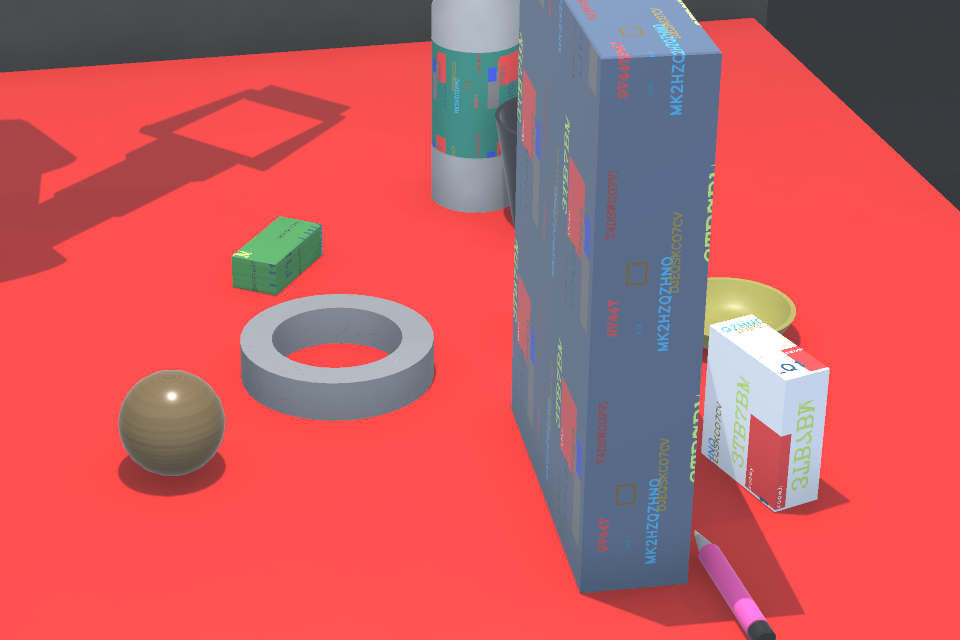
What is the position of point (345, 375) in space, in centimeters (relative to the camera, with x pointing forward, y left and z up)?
(124.0, 7.6, -3.1)

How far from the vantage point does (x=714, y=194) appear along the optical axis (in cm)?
153.1

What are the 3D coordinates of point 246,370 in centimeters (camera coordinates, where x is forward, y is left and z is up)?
(126.5, 13.4, -2.9)

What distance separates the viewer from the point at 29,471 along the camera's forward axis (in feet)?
3.902

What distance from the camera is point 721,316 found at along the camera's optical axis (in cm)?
135.5

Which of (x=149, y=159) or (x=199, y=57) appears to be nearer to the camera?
(x=149, y=159)

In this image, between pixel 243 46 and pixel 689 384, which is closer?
pixel 689 384

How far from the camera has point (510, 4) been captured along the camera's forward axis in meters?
1.445

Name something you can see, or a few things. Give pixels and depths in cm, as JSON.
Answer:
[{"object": "box", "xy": [613, 276], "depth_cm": 101.3}, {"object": "marker", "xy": [733, 590], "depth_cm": 107.6}]

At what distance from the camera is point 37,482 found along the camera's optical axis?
3.869 feet

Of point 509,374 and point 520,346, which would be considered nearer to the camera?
point 520,346

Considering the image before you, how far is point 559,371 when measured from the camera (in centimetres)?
110.6

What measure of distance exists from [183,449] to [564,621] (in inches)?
9.02

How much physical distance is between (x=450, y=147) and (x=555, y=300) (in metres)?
0.397

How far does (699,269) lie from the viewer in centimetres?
101.9

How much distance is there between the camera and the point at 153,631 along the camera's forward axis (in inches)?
41.67

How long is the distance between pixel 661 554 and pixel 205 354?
350 millimetres

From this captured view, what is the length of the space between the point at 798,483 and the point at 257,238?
417 millimetres
